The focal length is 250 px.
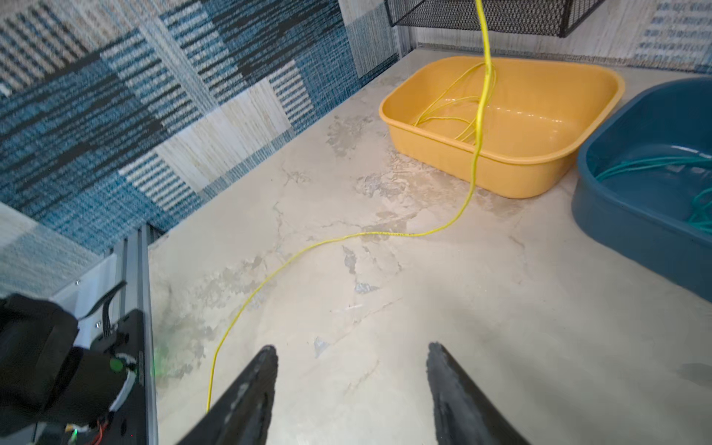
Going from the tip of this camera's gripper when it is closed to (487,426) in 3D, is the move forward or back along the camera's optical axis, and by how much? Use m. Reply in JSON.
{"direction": "back", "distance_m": 0.035}

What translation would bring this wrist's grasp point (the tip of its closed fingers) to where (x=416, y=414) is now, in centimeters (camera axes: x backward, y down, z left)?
(-10.2, 9.3, -5.1)

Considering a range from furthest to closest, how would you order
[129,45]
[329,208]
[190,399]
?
1. [129,45]
2. [329,208]
3. [190,399]

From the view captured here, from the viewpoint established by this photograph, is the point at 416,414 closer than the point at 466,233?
Yes

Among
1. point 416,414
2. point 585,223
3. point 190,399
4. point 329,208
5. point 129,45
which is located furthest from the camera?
point 129,45

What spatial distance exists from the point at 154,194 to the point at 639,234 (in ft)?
2.27

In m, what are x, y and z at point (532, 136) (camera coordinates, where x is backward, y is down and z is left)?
(-0.318, -0.099, -0.229)

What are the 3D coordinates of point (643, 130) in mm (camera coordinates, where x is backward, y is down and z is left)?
(-245, -82, -285)

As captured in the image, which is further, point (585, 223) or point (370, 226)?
point (370, 226)

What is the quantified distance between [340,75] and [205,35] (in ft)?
0.94

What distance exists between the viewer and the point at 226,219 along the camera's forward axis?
0.44 m

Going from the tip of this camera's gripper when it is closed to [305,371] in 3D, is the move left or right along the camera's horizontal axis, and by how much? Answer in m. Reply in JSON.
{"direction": "left", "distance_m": 0.044}

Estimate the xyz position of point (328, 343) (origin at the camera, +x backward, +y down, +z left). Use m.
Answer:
(-0.251, 0.117, 0.024)

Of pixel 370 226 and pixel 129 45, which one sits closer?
pixel 370 226

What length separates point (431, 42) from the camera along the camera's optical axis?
0.61 meters

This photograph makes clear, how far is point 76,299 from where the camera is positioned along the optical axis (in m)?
0.43

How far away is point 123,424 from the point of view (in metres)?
0.26

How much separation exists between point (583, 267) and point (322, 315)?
0.25 m

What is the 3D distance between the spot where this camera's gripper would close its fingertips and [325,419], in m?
0.16

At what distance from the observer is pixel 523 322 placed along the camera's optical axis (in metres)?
0.21

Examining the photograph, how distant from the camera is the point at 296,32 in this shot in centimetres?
51.4

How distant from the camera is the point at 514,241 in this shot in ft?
0.83

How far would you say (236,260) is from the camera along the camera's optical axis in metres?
0.37

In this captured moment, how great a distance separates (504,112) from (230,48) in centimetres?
48.2

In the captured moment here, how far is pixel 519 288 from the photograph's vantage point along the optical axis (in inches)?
8.89

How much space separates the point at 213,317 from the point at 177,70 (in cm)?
40.1

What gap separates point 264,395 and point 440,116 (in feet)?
1.39
